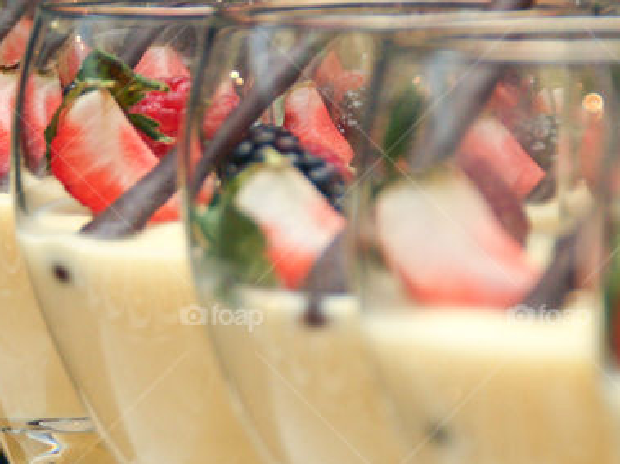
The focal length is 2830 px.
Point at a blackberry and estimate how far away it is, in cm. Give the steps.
Position in the image: (293, 154)
Edge pixels: (236, 144), (344, 185)
Size in the image = √((344 − 236)² + (185 − 144)²) = 116 px
True size ≈ 2.3 cm
Depth = focal length × true size ÷ size in the image = 2830 × 2.3 ÷ 116 = 56.1 cm
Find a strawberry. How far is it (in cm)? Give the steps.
Position in the image: (450, 244)
Edge pixels: (380, 195), (527, 294)
Size in the image = √((527 − 380)² + (294 − 195)²) = 177 px
True size ≈ 3.1 cm
Depth = focal length × true size ÷ size in the image = 2830 × 3.1 ÷ 177 = 49.6 cm
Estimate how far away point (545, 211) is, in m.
0.49
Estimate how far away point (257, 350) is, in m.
0.55
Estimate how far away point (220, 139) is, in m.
0.56
